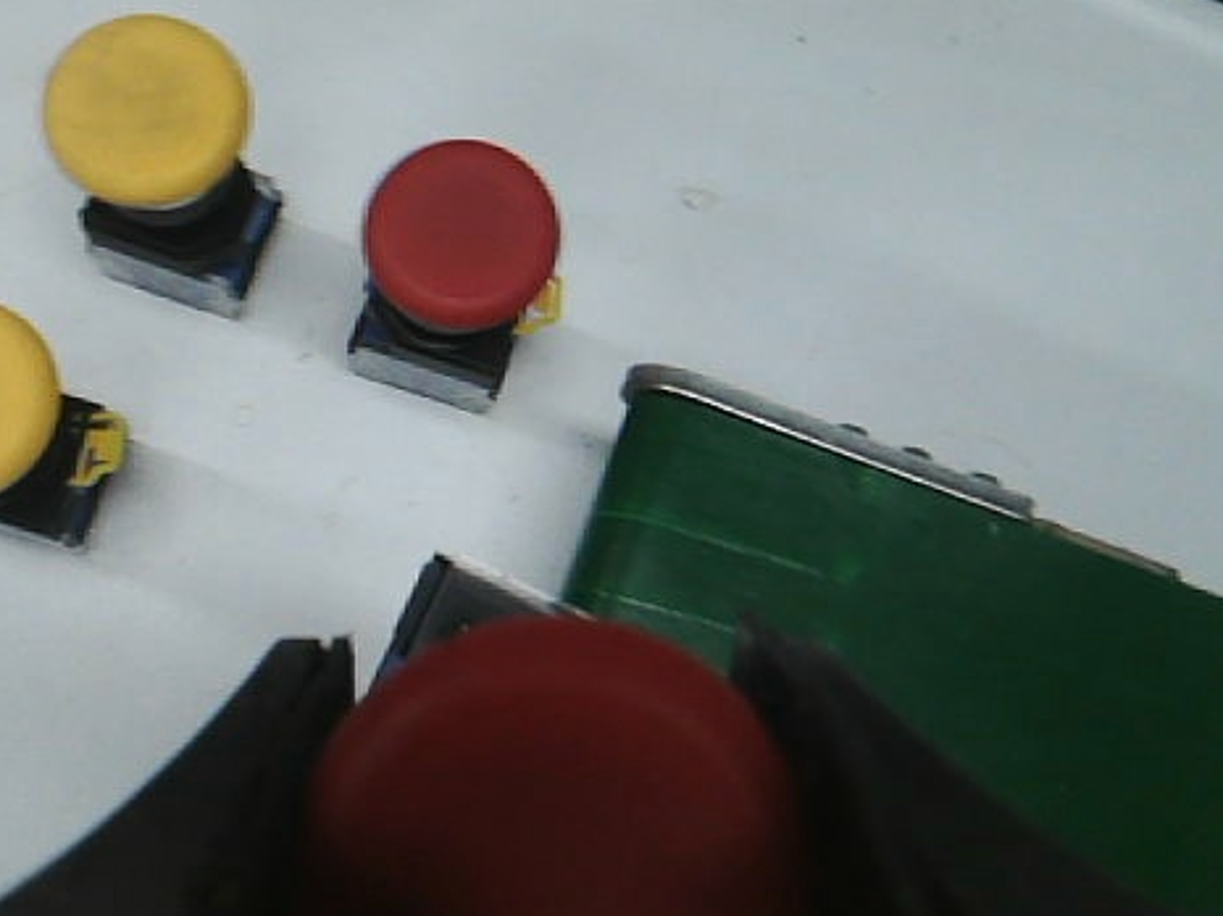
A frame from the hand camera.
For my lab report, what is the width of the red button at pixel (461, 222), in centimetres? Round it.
~4 cm
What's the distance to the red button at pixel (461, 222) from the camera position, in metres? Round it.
~0.24 m
